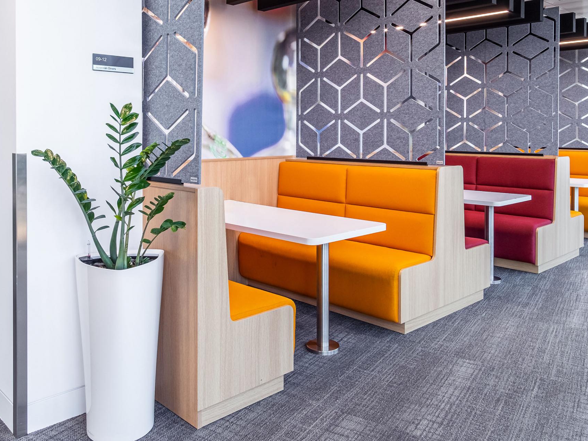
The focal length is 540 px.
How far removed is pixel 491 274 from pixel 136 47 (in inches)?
129

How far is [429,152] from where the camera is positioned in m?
3.59

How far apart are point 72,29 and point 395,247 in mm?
2247

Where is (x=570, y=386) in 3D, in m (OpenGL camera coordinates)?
(1.28, -0.77, -2.51)

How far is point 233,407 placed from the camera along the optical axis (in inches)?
90.1

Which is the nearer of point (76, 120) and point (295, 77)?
point (76, 120)

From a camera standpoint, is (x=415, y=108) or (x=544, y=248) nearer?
(x=415, y=108)

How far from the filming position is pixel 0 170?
2.16 meters

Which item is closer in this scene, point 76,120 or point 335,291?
point 76,120

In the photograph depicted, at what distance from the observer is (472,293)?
3752 mm

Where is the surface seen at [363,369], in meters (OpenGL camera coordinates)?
(0.35, -0.75, -2.72)

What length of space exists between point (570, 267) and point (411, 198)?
233 cm

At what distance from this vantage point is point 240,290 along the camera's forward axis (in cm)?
257

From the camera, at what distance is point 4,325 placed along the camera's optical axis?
2.20m

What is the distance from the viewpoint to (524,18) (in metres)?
4.87

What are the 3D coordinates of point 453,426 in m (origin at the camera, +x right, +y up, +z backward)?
(0.64, -0.82, -2.17)

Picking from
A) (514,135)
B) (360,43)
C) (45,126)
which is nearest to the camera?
(45,126)

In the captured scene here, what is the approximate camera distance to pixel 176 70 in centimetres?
230

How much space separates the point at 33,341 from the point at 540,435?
1994mm

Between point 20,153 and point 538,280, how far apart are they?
12.8 feet

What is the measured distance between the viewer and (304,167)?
13.5ft

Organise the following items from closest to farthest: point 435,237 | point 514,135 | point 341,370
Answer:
1. point 341,370
2. point 435,237
3. point 514,135

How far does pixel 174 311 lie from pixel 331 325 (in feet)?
4.56
